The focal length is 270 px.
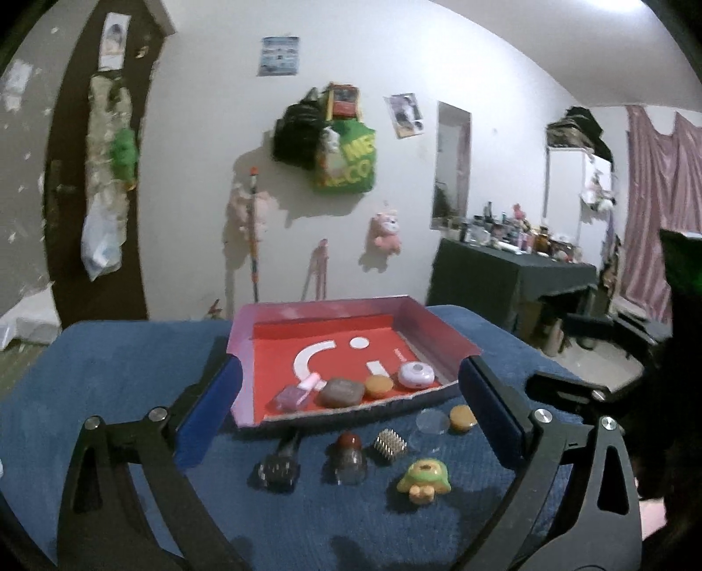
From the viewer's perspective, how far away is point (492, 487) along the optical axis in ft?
0.589

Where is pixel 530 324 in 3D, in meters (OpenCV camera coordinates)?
(1.459, 0.358, 1.805)

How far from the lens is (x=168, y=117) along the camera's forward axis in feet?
3.300

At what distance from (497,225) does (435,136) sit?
2.403ft

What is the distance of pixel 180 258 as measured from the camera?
1.264m

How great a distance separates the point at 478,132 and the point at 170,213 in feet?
6.673

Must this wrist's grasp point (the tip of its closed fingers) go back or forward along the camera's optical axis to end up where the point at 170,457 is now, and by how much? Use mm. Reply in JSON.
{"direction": "back", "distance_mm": 84}

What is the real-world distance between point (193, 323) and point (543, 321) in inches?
94.33

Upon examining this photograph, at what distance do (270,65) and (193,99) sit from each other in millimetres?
457

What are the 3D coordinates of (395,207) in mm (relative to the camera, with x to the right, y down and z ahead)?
(275, -434, 1552)

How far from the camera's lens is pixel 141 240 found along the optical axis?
1.160m

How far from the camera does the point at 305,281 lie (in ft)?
4.989

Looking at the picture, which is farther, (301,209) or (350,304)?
(301,209)

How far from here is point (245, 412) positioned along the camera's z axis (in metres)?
0.276

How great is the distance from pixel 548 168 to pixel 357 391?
269.7cm

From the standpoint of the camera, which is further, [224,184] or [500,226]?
[500,226]

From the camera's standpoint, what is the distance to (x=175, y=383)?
301 millimetres

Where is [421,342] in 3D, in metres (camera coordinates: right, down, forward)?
(0.130, 0.112, 0.465)

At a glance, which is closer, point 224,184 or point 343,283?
point 224,184

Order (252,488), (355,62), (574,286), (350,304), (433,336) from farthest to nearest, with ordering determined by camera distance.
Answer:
(574,286), (355,62), (350,304), (433,336), (252,488)

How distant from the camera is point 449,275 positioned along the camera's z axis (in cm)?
160.9

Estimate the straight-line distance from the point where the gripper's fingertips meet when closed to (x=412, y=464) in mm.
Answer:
164

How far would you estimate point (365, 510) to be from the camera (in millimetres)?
171

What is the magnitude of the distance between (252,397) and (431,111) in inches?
70.25

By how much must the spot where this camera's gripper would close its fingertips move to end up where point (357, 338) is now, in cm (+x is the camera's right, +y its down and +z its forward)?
(1.5, 6.8, 33.8)

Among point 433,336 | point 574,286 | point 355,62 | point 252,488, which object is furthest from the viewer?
point 574,286

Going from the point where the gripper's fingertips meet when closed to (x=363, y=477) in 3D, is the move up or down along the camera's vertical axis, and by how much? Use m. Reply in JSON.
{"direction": "down", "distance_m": 0.145}
